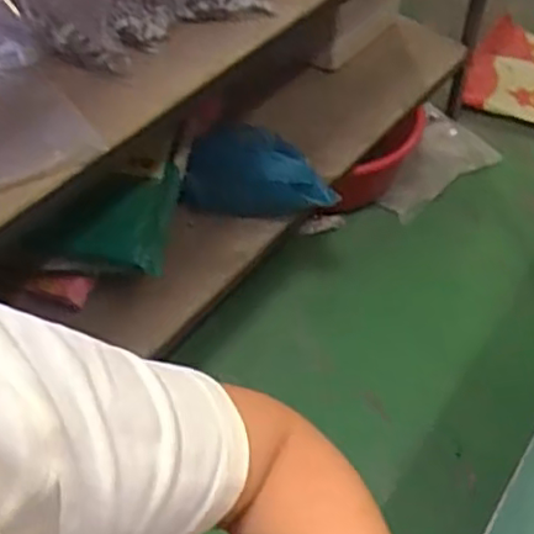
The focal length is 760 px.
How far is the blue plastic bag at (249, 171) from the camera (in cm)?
130.6
